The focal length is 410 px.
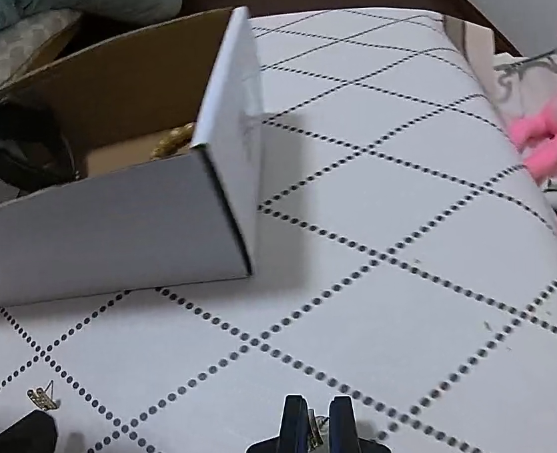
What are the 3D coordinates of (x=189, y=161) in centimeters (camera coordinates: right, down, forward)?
(-2.7, -2.0, 12.0)

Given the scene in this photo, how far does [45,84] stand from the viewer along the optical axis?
0.213m

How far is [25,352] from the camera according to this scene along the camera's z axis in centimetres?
16.9

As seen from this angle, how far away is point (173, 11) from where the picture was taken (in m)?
1.292

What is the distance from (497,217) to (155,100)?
0.195 meters

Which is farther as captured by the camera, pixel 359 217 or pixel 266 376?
pixel 359 217

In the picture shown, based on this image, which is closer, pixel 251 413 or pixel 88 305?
pixel 251 413

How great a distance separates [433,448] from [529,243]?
0.100 meters

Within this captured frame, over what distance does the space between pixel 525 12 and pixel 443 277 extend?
1.069 metres

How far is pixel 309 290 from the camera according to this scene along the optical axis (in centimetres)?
16.3

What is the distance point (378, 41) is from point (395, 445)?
27.5cm

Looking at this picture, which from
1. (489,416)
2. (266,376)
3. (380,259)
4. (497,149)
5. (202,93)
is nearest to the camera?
(489,416)

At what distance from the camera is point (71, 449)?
0.135 metres

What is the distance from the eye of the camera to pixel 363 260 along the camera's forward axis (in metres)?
0.167

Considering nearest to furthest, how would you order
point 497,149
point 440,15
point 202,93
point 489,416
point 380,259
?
point 489,416 < point 380,259 < point 497,149 < point 202,93 < point 440,15

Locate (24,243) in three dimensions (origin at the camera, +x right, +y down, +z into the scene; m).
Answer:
(-0.104, 0.002, 0.146)

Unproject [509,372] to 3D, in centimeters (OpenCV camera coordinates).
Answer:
(8.4, 5.1, 12.6)

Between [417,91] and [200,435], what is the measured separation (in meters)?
0.222

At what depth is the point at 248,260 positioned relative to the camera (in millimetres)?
164

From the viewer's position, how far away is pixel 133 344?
16.1 cm

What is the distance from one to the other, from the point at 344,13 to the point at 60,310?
316mm

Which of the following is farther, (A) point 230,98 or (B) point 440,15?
(B) point 440,15

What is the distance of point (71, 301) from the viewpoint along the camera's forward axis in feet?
0.597
